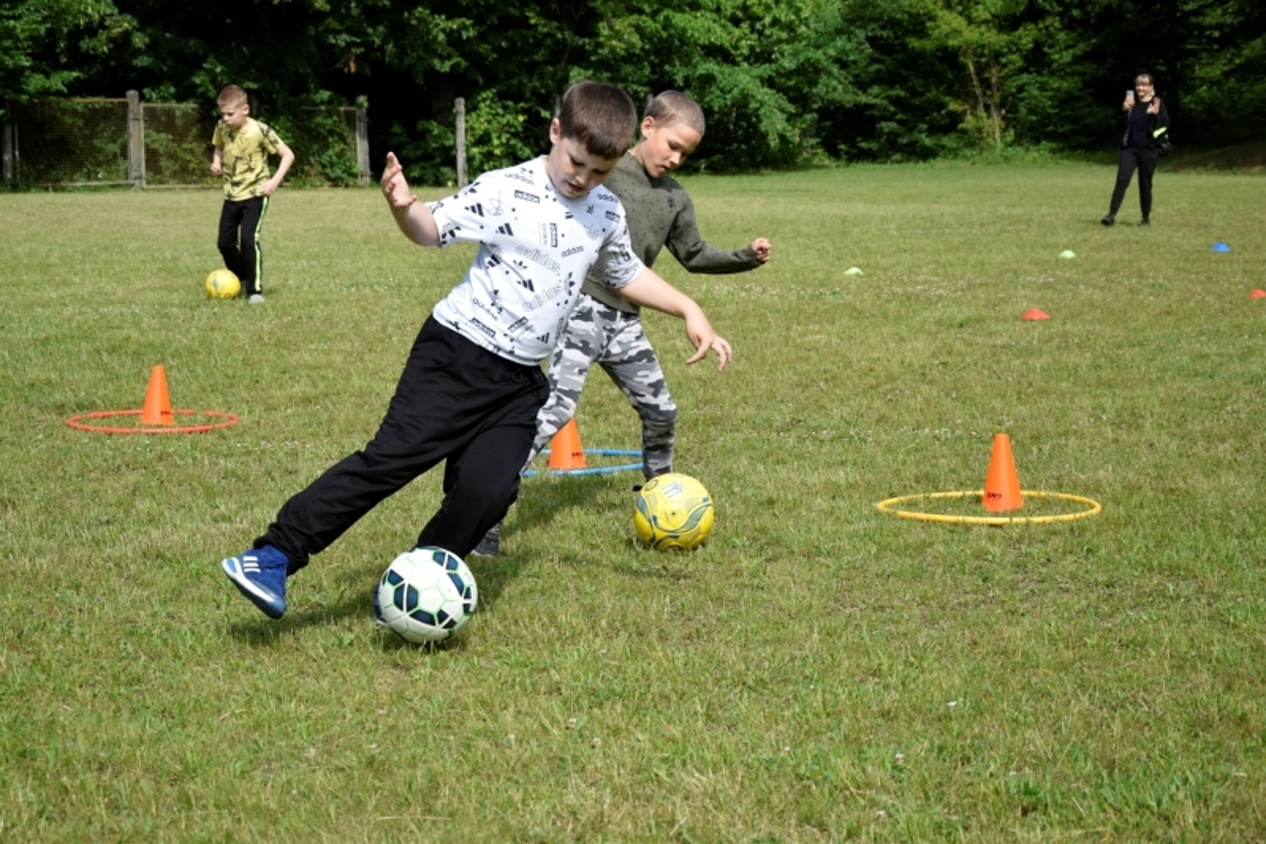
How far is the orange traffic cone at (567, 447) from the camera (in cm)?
778.9
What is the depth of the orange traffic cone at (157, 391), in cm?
866.4
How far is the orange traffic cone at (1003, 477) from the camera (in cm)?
681.6
